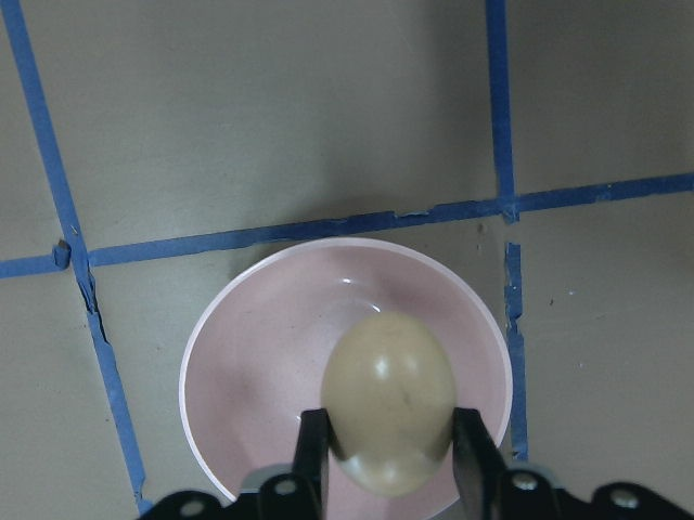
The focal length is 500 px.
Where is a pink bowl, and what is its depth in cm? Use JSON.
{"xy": [261, 343], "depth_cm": 27.7}
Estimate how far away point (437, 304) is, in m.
0.253
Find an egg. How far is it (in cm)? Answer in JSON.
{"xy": [388, 384], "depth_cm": 14.2}
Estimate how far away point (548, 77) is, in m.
0.258
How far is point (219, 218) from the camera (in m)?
0.272
